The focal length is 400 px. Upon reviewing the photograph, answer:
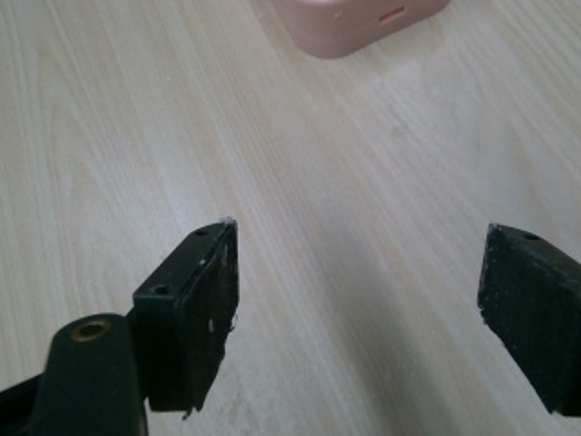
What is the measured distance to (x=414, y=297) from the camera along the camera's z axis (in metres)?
0.16

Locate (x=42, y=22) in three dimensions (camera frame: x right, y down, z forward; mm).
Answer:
(-141, -112, 236)

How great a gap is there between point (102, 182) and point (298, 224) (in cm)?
10.0

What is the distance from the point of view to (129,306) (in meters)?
0.18

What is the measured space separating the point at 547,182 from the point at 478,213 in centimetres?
3.3

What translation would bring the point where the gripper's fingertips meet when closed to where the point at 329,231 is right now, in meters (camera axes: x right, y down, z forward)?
(0.000, -0.001, 0.059)

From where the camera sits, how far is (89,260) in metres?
0.19

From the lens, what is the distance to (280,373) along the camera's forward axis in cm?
15.9

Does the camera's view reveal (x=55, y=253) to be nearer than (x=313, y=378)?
No

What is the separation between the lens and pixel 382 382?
151 mm

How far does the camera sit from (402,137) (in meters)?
0.18

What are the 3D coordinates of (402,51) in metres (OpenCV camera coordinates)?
(0.055, -0.081, 0.188)

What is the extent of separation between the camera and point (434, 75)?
18.2 centimetres

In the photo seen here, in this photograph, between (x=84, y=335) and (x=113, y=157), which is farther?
(x=113, y=157)

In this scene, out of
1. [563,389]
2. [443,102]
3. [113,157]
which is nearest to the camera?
[563,389]

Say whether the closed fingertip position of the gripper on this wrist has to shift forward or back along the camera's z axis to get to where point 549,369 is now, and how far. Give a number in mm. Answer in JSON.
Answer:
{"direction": "back", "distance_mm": 41}

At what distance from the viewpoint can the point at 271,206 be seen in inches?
7.05

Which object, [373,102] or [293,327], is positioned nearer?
[293,327]

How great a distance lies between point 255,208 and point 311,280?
1.65 inches

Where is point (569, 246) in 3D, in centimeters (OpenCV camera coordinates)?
(11.3, 1.1, 15.1)

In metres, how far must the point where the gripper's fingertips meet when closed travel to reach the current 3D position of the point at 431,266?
0.06

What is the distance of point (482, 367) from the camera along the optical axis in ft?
0.48

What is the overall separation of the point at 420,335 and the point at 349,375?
0.03 m

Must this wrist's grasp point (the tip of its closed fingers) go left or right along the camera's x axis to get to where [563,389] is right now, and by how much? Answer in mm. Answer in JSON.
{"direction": "right", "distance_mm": 31}

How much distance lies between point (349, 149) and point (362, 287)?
6.3 cm

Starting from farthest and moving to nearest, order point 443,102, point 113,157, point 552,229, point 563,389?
point 113,157 → point 443,102 → point 552,229 → point 563,389

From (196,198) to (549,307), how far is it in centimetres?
15.1
